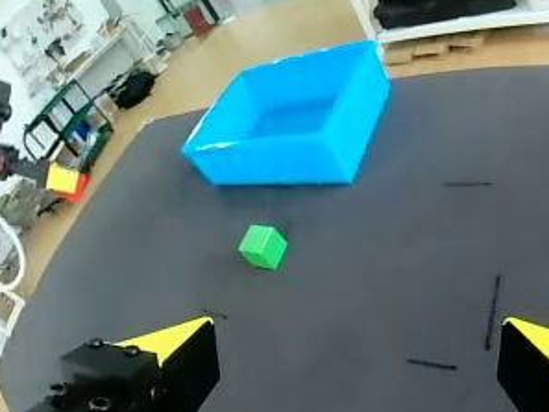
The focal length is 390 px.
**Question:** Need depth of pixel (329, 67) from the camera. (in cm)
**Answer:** It's roughly 47cm from the lens.

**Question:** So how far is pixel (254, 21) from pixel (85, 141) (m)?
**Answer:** 2.10m

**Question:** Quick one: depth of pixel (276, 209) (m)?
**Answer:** Somewhere near 0.44m.

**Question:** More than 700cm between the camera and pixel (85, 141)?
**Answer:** no

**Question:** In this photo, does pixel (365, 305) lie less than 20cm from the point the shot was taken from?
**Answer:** no

